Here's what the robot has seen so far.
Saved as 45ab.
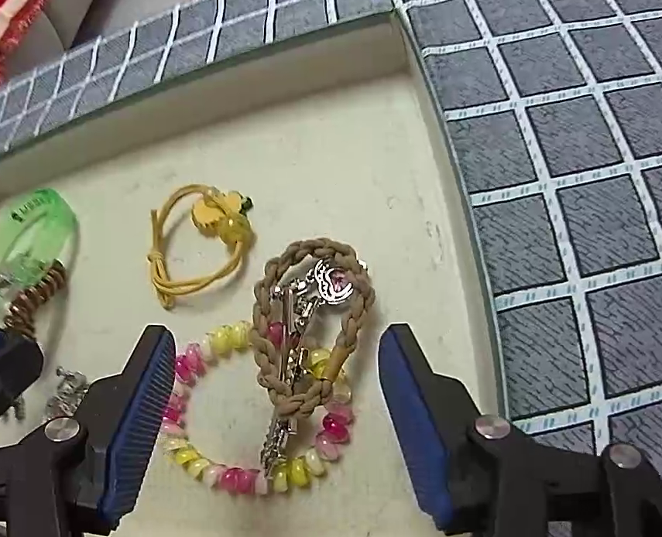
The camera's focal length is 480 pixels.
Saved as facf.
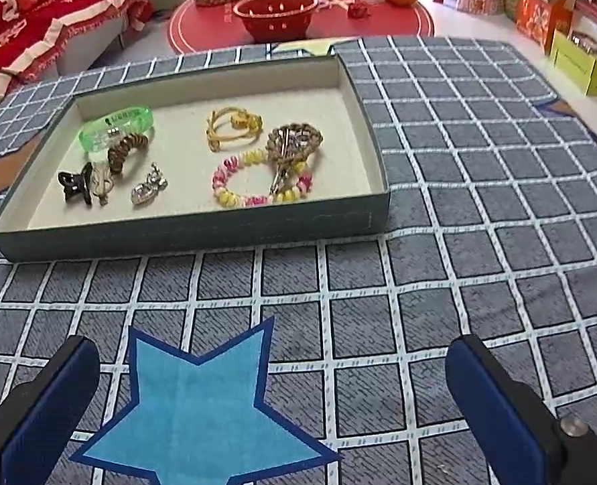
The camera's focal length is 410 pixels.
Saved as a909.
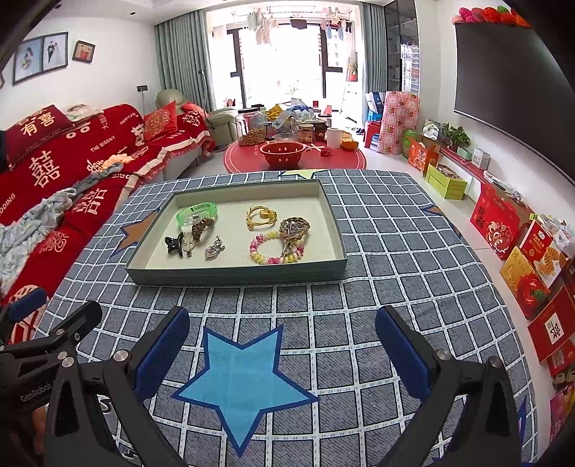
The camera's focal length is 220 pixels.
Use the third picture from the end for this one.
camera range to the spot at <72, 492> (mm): 64
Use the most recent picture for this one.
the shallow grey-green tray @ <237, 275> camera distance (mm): 248
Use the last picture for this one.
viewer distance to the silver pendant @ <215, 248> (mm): 302
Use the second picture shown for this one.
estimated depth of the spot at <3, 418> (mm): 61
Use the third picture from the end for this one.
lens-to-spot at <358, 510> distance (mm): 141
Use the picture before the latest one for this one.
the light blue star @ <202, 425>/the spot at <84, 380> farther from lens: light blue star @ <202, 425>
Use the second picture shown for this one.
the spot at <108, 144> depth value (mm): 324
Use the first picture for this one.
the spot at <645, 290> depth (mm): 141
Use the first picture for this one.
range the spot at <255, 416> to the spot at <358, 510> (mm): 49
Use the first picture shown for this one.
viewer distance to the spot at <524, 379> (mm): 144
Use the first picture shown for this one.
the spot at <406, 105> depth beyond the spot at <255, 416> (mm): 39
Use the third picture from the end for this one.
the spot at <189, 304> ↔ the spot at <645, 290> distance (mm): 175
